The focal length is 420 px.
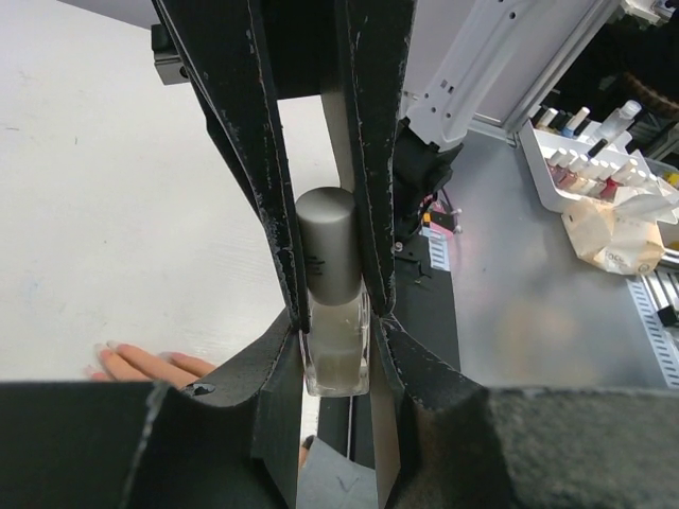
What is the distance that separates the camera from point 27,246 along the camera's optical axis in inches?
16.73

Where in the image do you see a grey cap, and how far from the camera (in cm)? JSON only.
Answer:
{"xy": [326, 246], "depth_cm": 10.8}

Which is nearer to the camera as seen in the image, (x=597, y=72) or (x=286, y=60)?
(x=286, y=60)

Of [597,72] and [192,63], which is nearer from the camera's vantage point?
[192,63]

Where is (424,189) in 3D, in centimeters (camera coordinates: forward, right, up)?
(52.5, 10.5, 9.0)

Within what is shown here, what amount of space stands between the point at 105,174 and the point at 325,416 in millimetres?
385

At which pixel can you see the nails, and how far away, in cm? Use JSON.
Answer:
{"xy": [105, 347], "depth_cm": 39.5}

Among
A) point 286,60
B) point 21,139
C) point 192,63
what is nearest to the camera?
point 192,63

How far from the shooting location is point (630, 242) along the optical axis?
659mm

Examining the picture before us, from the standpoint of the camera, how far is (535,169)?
2.480 feet

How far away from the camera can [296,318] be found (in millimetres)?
115

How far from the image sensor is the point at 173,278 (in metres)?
0.454

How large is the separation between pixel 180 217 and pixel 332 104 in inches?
16.89

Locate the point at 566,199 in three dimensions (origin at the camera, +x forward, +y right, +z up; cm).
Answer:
(69.7, 37.8, 10.3)

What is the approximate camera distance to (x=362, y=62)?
3.48 inches

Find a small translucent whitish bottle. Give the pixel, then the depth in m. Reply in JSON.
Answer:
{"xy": [336, 355], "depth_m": 0.127}

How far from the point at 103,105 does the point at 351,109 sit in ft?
1.960

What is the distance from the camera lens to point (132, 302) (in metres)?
0.427

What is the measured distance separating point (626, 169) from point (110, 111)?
0.839 m

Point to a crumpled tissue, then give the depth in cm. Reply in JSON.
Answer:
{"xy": [613, 227], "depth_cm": 65.0}

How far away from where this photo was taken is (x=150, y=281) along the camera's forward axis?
445 mm
